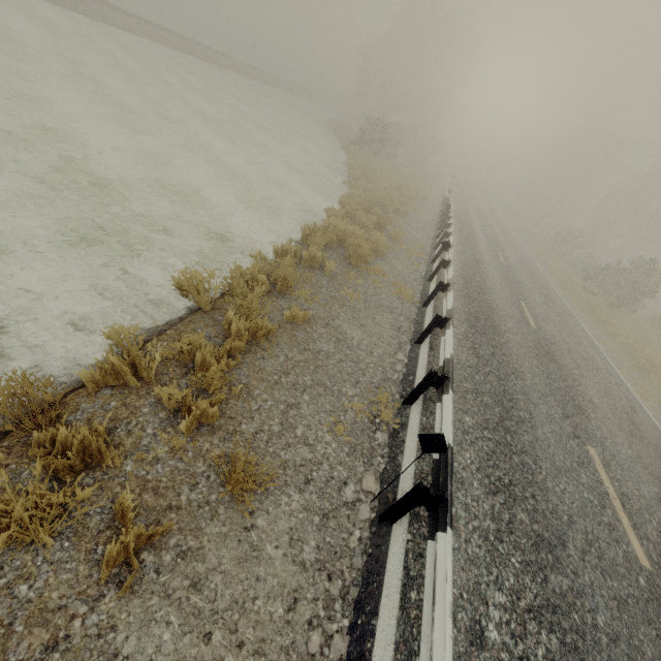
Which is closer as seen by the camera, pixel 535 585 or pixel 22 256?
pixel 535 585

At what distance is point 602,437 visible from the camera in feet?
22.8

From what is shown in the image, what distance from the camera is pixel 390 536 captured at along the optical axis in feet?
11.5

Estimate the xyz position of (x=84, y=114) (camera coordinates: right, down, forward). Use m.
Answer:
(-8.04, -7.06, 10.79)

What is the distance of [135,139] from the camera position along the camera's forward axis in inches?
430

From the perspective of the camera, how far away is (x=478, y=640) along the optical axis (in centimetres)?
302

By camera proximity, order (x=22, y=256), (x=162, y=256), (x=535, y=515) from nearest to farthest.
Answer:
(x=535, y=515), (x=22, y=256), (x=162, y=256)

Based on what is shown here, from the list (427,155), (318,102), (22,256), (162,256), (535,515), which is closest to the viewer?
(535,515)

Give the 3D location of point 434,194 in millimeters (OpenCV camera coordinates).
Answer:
(9054, -11847, 28828)

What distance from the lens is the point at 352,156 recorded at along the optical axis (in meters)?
24.4

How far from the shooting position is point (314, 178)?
1644 cm

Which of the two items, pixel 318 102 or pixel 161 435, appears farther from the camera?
pixel 318 102

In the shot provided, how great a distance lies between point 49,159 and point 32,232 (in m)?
3.44

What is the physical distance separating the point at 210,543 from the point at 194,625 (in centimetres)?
54

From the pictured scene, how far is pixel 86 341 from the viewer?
440 centimetres

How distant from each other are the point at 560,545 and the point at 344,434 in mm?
3071

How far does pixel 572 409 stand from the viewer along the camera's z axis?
7.34 m

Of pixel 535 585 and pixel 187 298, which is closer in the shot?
pixel 535 585

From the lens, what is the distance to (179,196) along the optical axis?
9.02m

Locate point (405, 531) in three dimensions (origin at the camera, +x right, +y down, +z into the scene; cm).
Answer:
(81, 218, 359)
